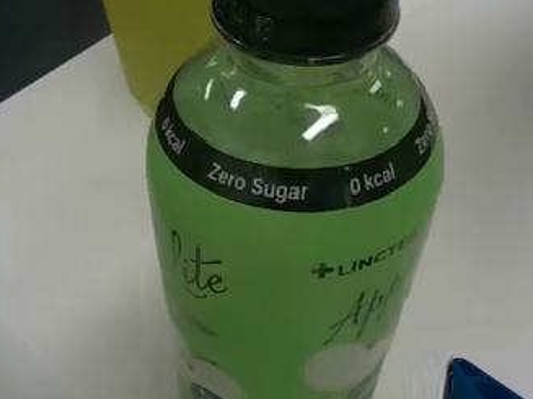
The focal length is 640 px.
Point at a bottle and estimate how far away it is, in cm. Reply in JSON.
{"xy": [292, 196], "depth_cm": 11.1}
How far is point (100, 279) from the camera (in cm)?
30.2
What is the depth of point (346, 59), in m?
0.104
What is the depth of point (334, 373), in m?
0.150
